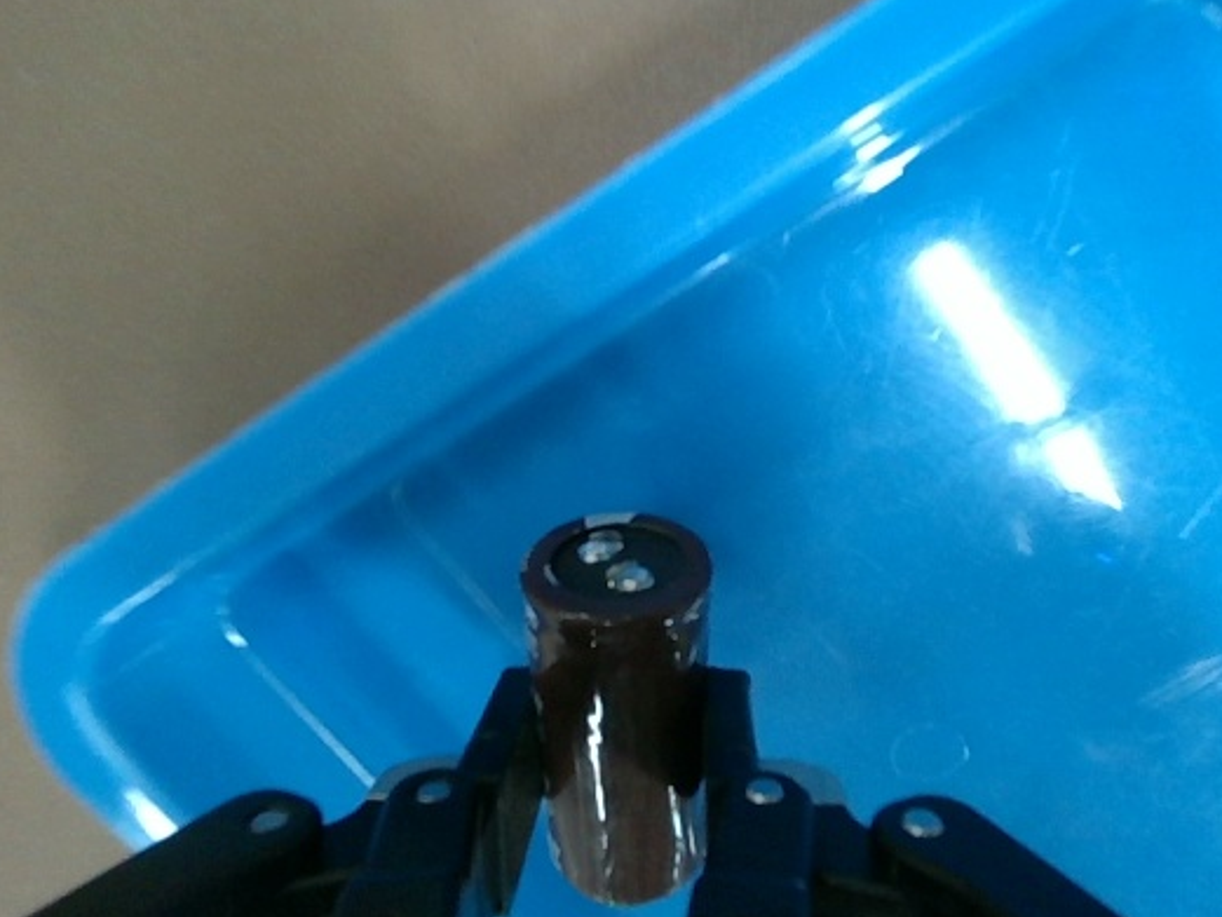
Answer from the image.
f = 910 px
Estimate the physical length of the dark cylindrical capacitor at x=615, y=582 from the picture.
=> Best guess, 6 centimeters.
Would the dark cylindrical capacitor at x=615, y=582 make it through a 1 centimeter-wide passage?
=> no
